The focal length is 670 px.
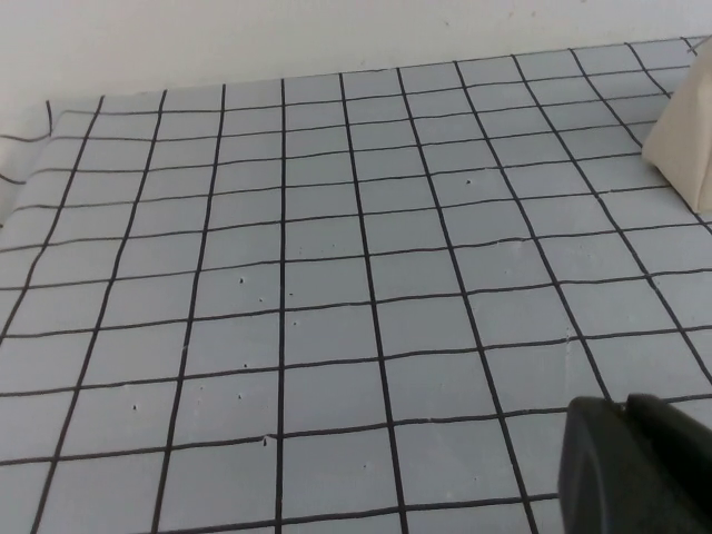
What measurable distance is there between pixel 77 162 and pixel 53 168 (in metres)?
0.017

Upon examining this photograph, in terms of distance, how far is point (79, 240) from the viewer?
42.7 cm

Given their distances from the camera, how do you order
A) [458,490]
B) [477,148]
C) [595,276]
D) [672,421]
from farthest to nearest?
1. [477,148]
2. [595,276]
3. [458,490]
4. [672,421]

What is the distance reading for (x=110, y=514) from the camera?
0.280 meters

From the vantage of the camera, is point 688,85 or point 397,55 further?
point 397,55

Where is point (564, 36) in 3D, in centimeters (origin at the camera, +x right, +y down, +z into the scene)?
(18.9, -21.3, 60.0)

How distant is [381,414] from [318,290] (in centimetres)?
9.3

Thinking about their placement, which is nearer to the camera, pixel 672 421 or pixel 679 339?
pixel 672 421

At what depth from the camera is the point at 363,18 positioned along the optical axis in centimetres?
57.1

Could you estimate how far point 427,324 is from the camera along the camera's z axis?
355mm

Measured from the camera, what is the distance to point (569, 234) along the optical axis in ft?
1.336

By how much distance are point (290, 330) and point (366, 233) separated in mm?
93

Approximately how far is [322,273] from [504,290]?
0.104 meters

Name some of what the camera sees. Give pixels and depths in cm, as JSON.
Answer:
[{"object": "case", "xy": [689, 134], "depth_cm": 41.2}]

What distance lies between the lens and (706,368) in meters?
0.326

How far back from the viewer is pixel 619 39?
0.608m

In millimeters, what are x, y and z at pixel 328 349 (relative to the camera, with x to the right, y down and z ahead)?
(-12, 38, 344)

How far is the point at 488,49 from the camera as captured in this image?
60.1 cm
